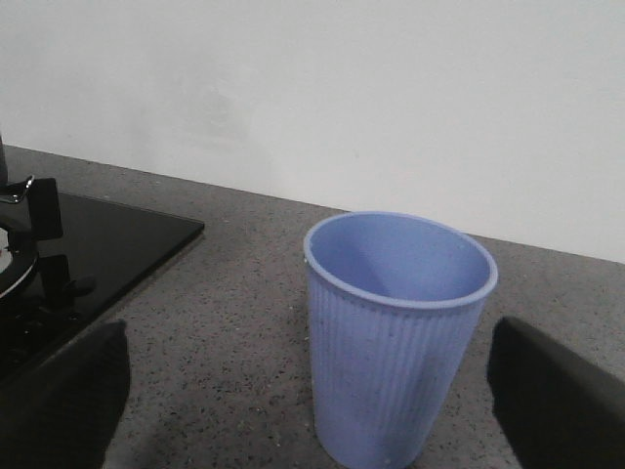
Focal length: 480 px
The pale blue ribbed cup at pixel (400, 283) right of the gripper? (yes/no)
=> yes
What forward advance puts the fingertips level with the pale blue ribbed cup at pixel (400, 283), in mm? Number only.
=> 117
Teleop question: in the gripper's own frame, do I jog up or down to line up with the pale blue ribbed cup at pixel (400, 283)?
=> down
